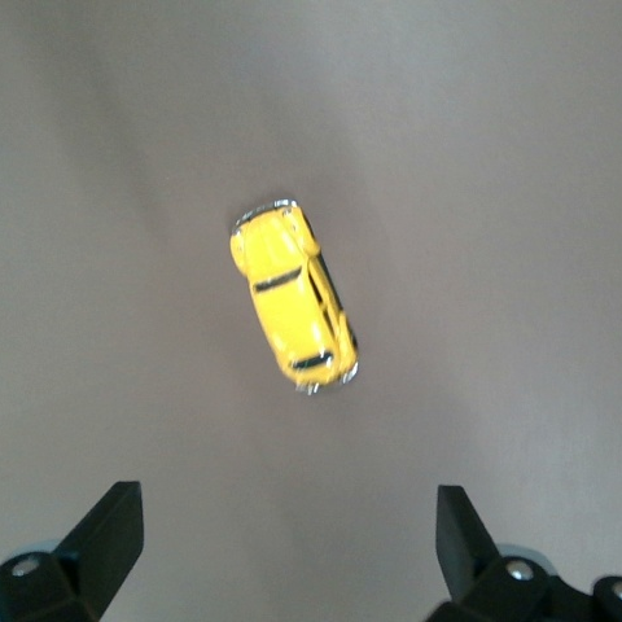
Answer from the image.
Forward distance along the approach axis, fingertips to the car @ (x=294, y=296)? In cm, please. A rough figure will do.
11cm.
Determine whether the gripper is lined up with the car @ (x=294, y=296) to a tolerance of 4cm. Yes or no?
No.
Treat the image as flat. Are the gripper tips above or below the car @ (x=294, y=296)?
Below.
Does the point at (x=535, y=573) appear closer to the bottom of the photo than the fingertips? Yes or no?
Yes.
